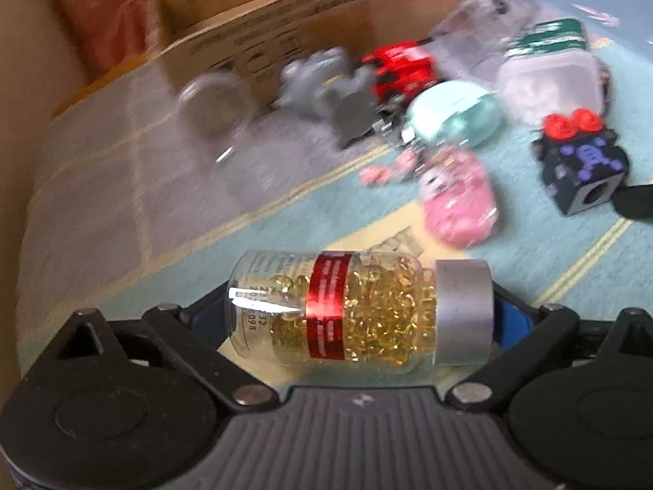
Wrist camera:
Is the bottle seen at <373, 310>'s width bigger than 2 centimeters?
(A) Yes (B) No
(A)
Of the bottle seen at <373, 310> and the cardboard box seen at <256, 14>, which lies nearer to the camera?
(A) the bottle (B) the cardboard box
(A)
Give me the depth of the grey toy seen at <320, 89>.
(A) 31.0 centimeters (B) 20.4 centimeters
(B)
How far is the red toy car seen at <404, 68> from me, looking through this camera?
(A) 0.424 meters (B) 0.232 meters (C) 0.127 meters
(B)
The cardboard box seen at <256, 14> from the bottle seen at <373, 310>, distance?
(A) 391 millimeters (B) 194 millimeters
(B)
